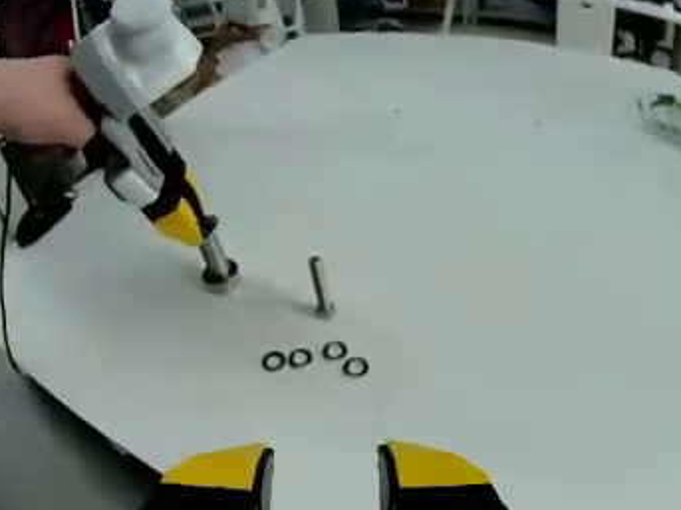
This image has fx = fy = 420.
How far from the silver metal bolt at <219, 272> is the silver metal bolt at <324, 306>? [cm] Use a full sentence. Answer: The estimated distance from the silver metal bolt at <219, 272> to the silver metal bolt at <324, 306> is 10.7cm.
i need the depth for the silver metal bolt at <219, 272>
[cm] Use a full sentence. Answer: The range from the camera to the silver metal bolt at <219, 272> is 38.5cm.
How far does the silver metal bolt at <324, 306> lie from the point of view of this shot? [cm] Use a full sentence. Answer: The silver metal bolt at <324, 306> sits 34.7cm from the camera.
